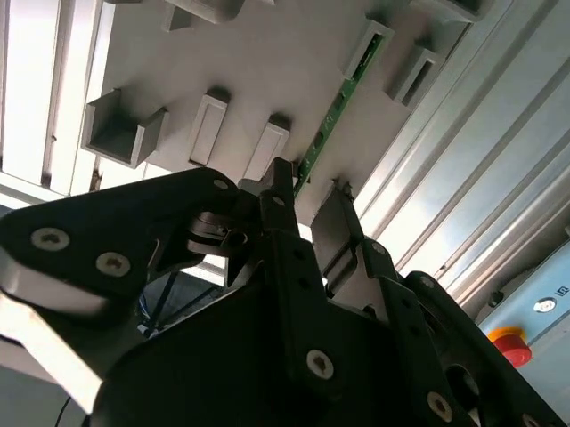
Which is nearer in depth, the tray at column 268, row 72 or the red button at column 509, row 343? The tray.
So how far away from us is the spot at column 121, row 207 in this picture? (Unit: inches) Approximately 3.3 inches.
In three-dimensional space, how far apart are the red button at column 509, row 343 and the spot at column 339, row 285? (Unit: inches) Approximately 10.5 inches.
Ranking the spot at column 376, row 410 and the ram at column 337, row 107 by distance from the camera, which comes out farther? The ram at column 337, row 107.
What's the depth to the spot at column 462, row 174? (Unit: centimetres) Approximately 27.9 centimetres.
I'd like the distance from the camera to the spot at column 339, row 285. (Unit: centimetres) Approximately 12.4 centimetres.
